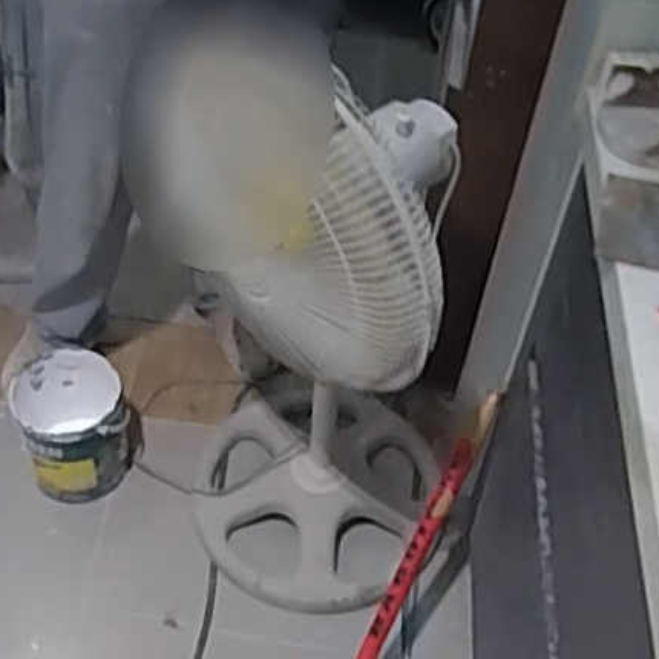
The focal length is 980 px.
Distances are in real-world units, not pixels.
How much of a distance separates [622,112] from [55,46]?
702mm

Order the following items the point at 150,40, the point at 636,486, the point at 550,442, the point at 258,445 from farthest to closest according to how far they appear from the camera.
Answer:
the point at 258,445 > the point at 150,40 > the point at 550,442 > the point at 636,486

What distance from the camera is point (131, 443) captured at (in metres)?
1.694

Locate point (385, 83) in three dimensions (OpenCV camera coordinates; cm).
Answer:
(15.3, -67.5, 274.3)

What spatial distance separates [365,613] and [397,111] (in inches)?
29.48

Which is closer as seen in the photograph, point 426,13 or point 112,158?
point 112,158

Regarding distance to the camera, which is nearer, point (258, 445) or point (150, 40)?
point (150, 40)

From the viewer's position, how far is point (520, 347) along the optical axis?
1298mm

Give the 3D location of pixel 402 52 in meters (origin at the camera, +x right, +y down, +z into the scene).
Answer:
(0.196, -0.747, 2.706)

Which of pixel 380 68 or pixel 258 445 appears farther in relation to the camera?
pixel 380 68

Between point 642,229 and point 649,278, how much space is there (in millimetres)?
44

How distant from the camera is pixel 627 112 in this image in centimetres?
95.1

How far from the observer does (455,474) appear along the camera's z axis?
53.25 inches

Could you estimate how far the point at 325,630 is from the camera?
1446 mm

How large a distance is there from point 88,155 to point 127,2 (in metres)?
0.218

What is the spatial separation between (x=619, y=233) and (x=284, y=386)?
1.014m

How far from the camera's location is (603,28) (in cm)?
95.9

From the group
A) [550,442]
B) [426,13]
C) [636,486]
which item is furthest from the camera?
[426,13]

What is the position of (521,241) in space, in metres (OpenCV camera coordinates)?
(0.251, -0.115, 1.300)

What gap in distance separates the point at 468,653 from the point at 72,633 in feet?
1.964

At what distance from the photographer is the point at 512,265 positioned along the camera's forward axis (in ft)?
4.372

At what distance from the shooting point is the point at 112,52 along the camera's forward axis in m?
1.231

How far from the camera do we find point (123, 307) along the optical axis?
1.929 metres
